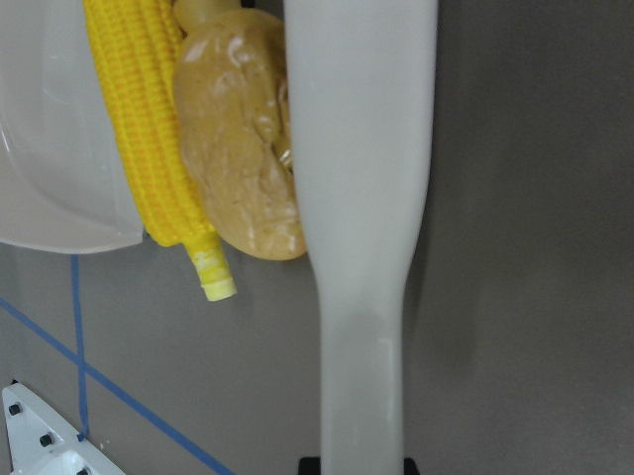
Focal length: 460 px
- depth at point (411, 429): 20.6 centimetres
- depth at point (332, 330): 12.9 centimetres
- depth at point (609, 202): 14.5 centimetres
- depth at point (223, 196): 16.8 centimetres
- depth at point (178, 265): 27.7 centimetres
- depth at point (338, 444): 12.9 centimetres
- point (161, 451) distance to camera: 33.4 centimetres
